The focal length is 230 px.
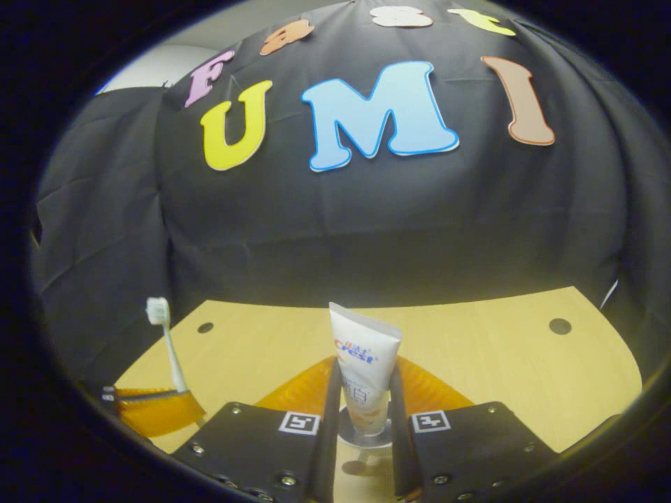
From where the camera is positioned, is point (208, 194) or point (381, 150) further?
point (208, 194)

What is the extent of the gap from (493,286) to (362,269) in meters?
0.330

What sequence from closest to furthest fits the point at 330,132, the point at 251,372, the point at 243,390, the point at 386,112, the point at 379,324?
1. the point at 379,324
2. the point at 243,390
3. the point at 251,372
4. the point at 386,112
5. the point at 330,132

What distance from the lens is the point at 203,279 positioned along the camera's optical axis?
79.2 cm

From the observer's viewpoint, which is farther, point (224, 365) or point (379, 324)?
point (224, 365)

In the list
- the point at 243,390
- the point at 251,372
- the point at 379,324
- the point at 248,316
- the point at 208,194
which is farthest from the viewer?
the point at 208,194

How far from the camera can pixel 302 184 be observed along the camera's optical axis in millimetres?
528

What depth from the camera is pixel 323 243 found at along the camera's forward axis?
1.823ft

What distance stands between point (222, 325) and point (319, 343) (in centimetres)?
28.7

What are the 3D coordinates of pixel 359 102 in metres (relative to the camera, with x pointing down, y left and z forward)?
(-0.397, -0.041, 0.414)

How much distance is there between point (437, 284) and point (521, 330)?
0.241m

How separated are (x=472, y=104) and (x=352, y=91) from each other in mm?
279

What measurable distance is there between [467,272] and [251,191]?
61.2 centimetres

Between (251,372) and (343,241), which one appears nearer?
(251,372)

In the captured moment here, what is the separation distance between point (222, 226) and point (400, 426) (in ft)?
2.427

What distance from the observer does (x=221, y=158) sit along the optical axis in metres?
0.586

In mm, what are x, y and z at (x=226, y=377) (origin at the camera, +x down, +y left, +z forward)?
(265, 218, 326)

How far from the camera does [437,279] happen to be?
48.0cm

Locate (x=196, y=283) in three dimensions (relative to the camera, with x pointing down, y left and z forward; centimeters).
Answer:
(14.6, 60.5, 82.0)

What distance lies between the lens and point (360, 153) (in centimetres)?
45.6

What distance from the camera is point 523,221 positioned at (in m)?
0.362

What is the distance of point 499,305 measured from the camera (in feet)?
1.163

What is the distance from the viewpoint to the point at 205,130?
579mm
